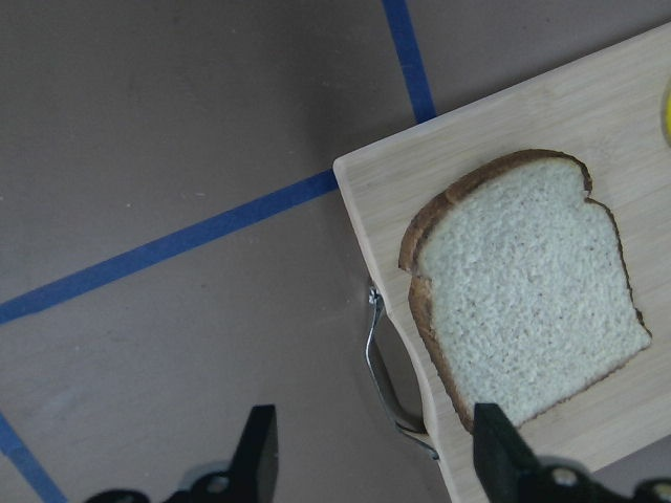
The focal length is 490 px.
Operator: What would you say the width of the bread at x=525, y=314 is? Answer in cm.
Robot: Approx. 10.5 centimetres
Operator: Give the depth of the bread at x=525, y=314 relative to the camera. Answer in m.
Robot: Approx. 0.243 metres
